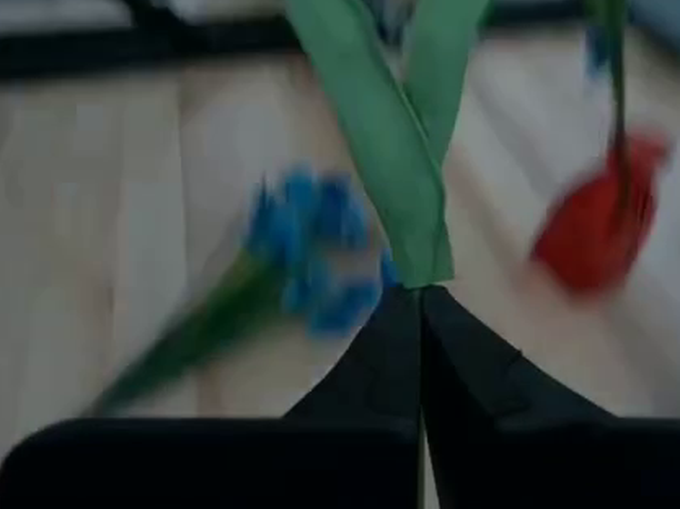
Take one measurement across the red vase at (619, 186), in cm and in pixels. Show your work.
True span ≈ 10.8 cm
Edges: (566, 288), (648, 132)
Span in pixels = √((648 - 566)² + (288 - 132)²) = 176 px
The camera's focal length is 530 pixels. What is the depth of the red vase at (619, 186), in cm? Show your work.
Distance from the camera = focal length × true span / span in pixels = 530 × 10.8 / 176 = 32.5 cm
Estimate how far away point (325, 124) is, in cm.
46.0
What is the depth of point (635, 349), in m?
0.324
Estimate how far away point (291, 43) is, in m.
0.531
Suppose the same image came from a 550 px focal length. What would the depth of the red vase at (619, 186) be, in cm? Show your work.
Distance from the camera = focal length × true span / span in pixels = 550 × 10.8 / 176 = 33.8 cm
